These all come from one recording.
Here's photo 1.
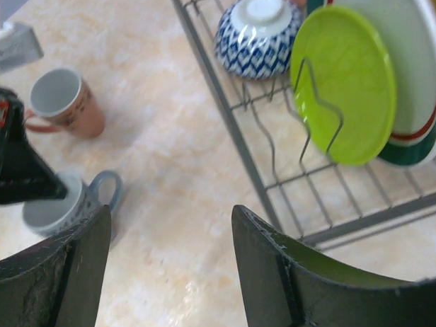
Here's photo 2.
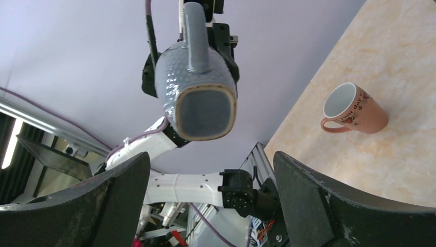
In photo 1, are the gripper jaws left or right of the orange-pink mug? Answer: Right.
